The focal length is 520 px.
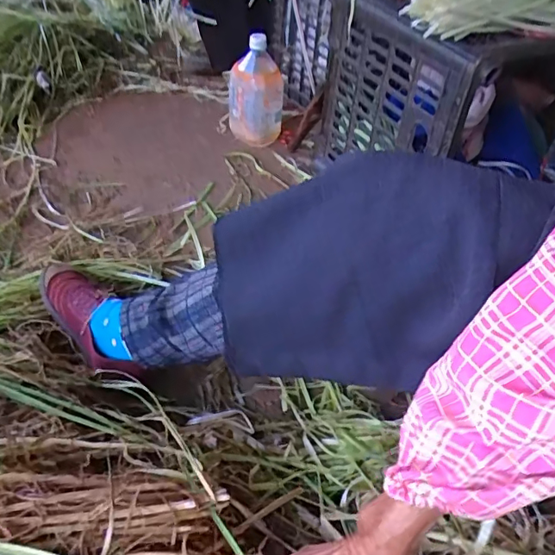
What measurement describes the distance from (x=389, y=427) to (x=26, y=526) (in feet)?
1.212

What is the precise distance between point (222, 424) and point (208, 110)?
2.328ft

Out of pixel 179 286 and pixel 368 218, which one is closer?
pixel 368 218

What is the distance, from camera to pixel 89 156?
2.948ft

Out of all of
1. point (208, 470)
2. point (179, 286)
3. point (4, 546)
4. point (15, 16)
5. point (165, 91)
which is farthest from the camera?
point (165, 91)

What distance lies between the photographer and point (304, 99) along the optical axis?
1.082 metres

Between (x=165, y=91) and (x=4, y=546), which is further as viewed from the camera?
(x=165, y=91)

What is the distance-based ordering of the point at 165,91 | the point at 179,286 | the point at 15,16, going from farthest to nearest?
the point at 165,91 → the point at 15,16 → the point at 179,286

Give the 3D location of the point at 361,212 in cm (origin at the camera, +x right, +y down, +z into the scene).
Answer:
(6.9, -5.3, 43.0)

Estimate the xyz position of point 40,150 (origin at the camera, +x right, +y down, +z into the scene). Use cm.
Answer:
(-39.7, -21.3, 87.8)

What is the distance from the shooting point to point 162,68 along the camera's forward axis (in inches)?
44.39

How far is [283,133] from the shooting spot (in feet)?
3.356

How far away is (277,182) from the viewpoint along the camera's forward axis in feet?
2.985

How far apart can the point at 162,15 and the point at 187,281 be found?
96.2cm

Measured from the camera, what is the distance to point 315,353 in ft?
1.686

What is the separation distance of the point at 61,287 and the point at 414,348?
16.95 inches

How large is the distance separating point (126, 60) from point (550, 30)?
2.621ft

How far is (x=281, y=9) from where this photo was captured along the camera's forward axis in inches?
43.21

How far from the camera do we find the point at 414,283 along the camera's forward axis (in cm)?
41.0

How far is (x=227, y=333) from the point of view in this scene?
53.2 centimetres

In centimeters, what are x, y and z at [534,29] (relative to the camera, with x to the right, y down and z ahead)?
(32.3, -31.1, 65.8)

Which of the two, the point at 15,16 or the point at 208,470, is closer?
the point at 208,470

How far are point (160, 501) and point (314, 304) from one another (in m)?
0.211
